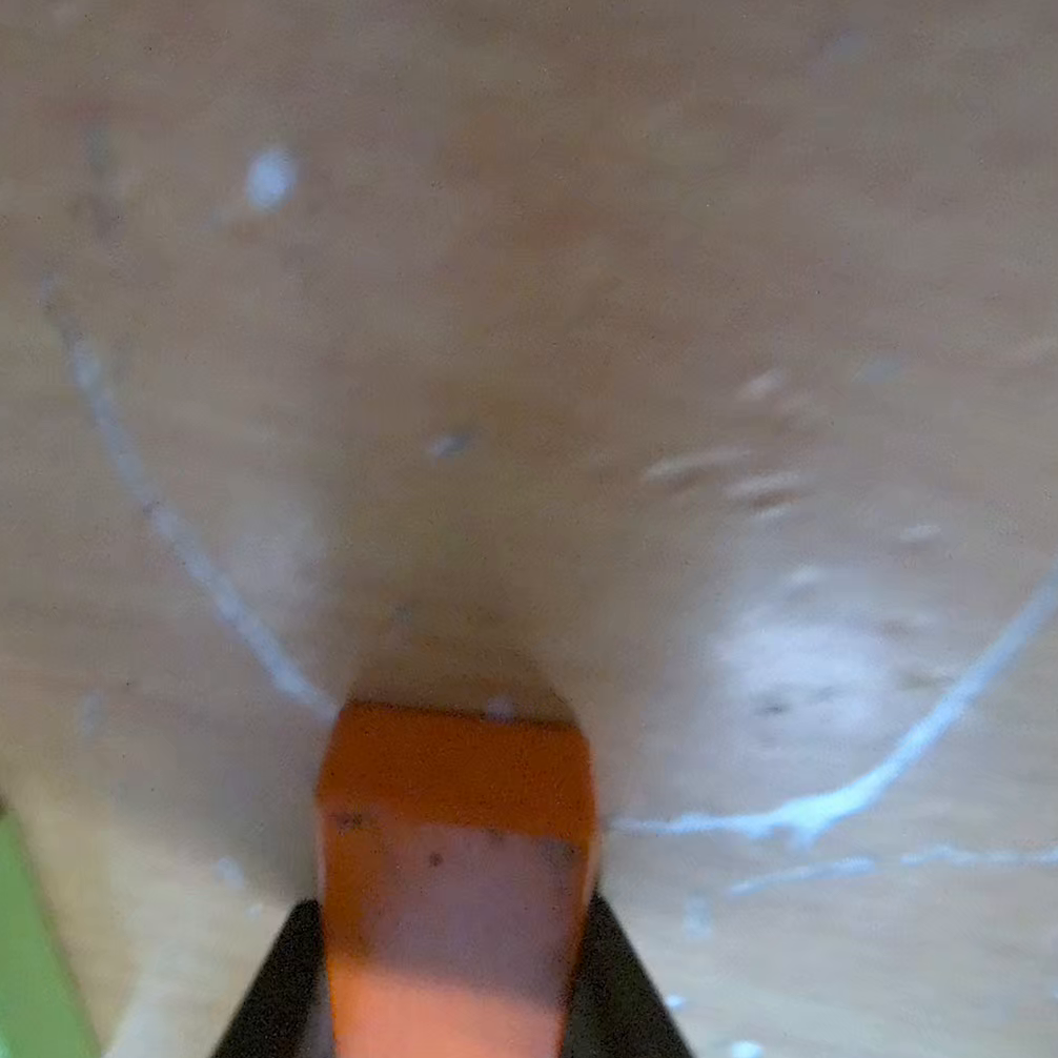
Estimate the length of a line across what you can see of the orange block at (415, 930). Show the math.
Physical size ≈ 2.8 cm
Edges: (325, 930), (581, 930)
Size in pixels = 581 - 325 = 256 px
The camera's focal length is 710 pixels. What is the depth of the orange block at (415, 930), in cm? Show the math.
Depth = focal length × physical size / size in pixels = 710 × 2.8 / 256 = 7.8 cm
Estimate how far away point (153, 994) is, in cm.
11.4
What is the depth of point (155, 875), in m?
0.101
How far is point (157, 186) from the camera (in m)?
0.059
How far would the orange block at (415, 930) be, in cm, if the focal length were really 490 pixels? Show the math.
Depth = focal length × physical size / size in pixels = 490 × 2.8 / 256 = 5.4 cm
